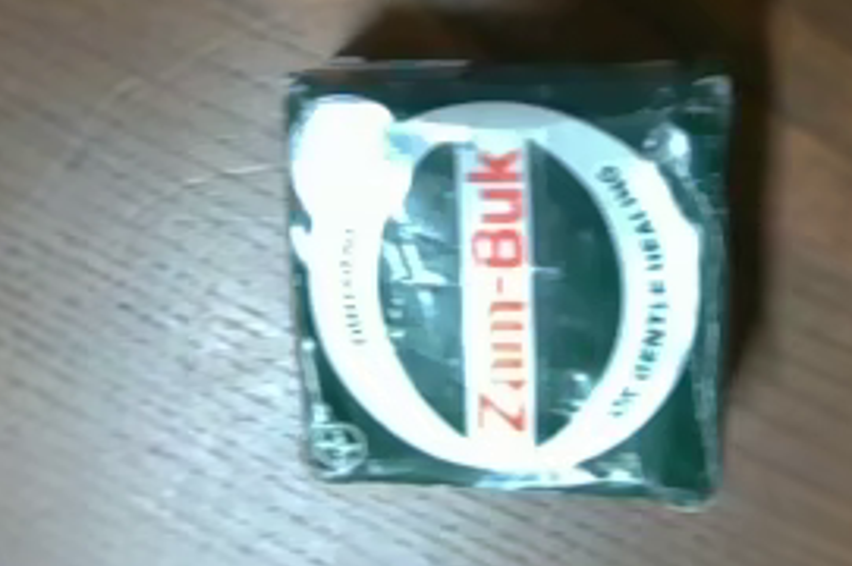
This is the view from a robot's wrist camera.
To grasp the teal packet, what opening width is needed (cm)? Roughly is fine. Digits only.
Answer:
6
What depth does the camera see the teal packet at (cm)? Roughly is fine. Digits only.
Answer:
14
